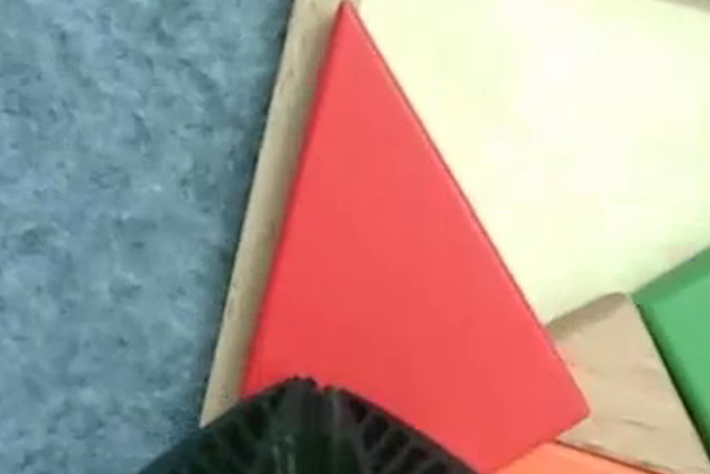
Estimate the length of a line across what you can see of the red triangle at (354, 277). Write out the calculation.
True size ≈ 3.7 cm
Opposite edges: (257, 335), (470, 209)
Apparent size = √((470 - 257)² + (335 - 209)²) = 247 px
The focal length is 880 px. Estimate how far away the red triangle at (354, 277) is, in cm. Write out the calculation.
Depth = focal length · true size / apparent size = 880 · 3.7 / 247 = 13.2 cm
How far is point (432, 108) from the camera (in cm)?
14.2
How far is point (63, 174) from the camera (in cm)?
14.3
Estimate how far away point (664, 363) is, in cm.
14.2
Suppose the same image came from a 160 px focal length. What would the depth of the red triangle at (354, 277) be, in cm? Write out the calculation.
Depth = focal length · true size / apparent size = 160 · 3.7 / 247 = 2.4 cm
